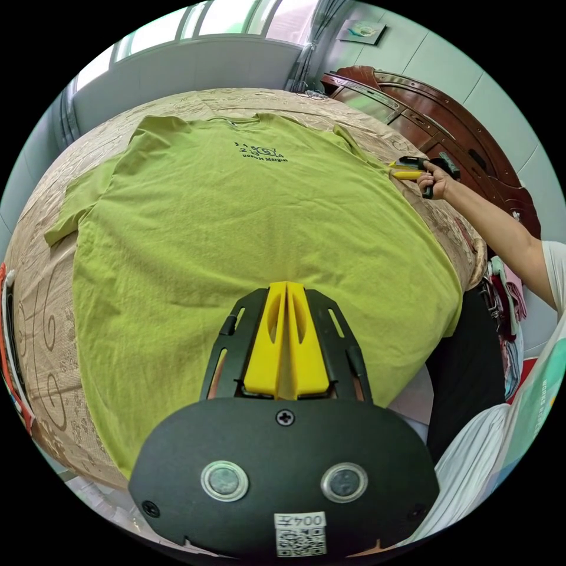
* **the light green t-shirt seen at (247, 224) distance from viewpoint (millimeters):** 237
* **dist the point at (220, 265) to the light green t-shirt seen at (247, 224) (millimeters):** 79
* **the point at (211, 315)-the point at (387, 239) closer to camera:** point at (211, 315)
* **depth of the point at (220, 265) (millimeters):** 206
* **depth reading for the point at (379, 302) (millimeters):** 236
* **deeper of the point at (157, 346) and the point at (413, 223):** point at (413, 223)
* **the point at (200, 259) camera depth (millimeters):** 202
